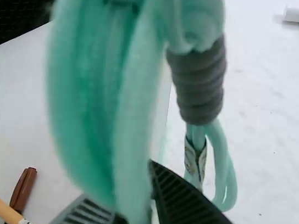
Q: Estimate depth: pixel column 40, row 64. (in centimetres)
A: It's 27.4 centimetres away.
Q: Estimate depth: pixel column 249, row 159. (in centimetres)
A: It's 21.8 centimetres away.
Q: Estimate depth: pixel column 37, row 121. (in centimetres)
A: It's 24.8 centimetres away.
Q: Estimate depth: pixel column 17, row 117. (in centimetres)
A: It's 25.2 centimetres away.
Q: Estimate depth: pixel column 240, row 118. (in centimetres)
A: It's 23.4 centimetres away.
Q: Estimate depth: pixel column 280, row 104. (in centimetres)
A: It's 23.7 centimetres away.
